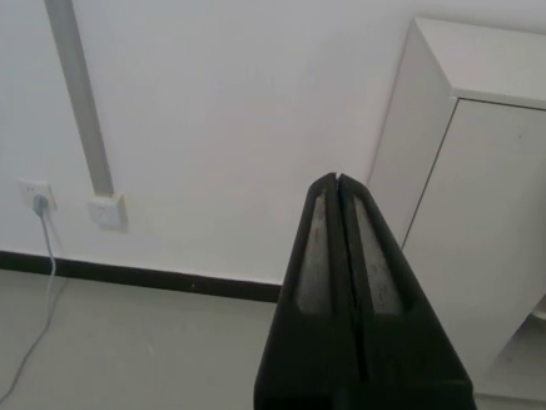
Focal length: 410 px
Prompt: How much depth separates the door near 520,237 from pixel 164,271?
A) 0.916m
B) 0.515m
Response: B) 0.515m

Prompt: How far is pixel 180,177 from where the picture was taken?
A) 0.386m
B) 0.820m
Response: B) 0.820m

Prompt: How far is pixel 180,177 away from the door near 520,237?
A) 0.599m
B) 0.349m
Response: A) 0.599m

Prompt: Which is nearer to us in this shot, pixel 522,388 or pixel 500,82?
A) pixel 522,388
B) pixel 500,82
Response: B) pixel 500,82

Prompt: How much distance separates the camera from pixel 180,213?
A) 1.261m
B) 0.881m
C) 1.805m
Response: B) 0.881m

